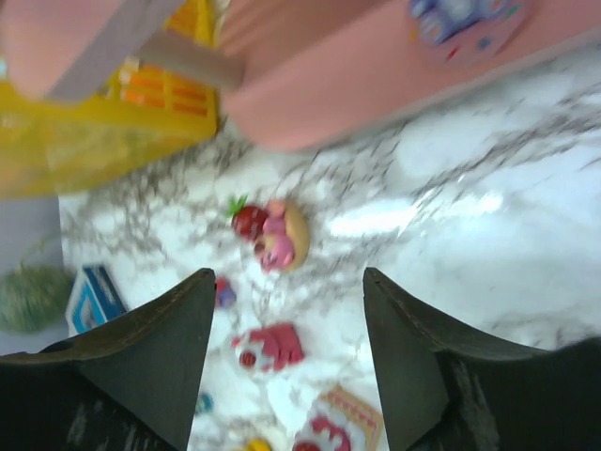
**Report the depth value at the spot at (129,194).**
Estimated at 0.519 m.

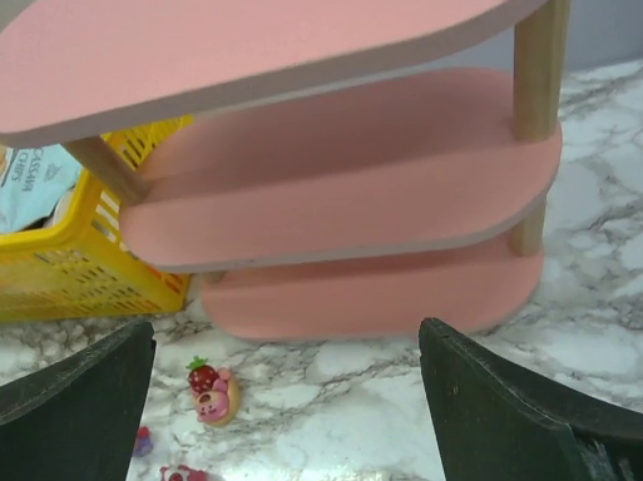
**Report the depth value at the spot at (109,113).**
Estimated at 0.278 m.

